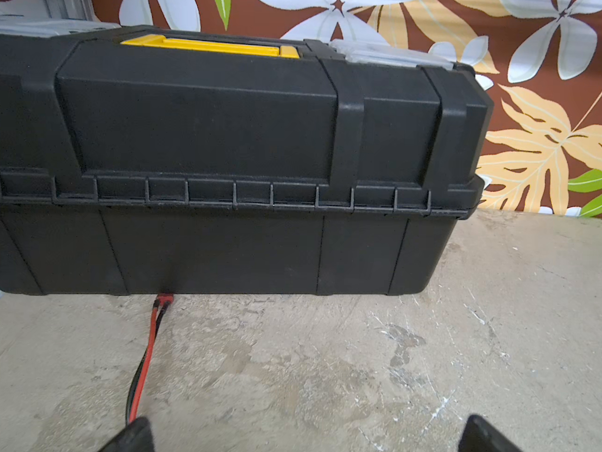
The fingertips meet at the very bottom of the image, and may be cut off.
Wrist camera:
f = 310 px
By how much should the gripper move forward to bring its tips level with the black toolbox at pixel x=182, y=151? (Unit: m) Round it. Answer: 0.15 meters
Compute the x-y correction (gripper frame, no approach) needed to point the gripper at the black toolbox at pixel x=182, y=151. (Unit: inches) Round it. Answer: left by 3 inches / up by 2 inches
